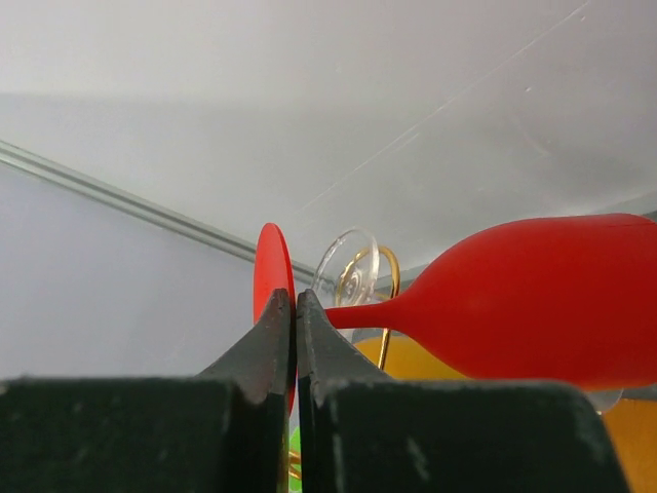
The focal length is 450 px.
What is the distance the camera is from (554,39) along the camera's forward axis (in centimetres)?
36.4

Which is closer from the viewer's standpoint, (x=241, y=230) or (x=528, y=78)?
(x=528, y=78)

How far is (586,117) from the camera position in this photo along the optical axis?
0.429 meters

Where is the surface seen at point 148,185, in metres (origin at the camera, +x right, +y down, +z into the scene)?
(-0.313, -0.106, 0.750)

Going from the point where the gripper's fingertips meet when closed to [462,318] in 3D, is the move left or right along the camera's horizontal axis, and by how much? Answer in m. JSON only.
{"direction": "right", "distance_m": 0.063}

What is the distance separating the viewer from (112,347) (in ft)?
2.410

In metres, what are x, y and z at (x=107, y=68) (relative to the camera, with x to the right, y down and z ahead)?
(-0.256, -0.206, 0.495)

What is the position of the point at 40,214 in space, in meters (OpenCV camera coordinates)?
(-0.492, -0.055, 0.723)

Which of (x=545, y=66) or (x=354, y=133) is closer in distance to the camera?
(x=545, y=66)

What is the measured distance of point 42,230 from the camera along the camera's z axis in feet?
2.359

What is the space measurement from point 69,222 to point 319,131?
0.499m

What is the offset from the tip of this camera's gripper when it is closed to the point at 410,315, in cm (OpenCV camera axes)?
(4.4, 1.1, 3.1)

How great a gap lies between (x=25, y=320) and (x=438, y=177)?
0.666 meters

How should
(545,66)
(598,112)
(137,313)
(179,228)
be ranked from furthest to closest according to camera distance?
1. (179,228)
2. (137,313)
3. (598,112)
4. (545,66)

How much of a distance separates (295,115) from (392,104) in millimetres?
114

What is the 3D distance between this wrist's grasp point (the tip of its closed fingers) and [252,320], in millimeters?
752

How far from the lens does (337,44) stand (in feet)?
1.344

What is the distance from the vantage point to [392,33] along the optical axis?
1.269ft

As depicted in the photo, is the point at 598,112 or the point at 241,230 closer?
the point at 598,112

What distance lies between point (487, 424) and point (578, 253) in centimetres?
16.6

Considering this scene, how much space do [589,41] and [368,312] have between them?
0.324m

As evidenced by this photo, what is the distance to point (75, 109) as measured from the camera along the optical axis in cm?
58.3

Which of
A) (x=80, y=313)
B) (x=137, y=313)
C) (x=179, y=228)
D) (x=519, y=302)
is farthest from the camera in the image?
(x=179, y=228)

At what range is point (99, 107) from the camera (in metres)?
0.567

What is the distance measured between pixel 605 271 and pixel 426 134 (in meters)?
0.351

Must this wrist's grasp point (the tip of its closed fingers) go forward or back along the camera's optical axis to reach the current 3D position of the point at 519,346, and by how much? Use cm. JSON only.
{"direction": "forward", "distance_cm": 2.2}

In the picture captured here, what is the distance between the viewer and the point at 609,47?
0.361 m
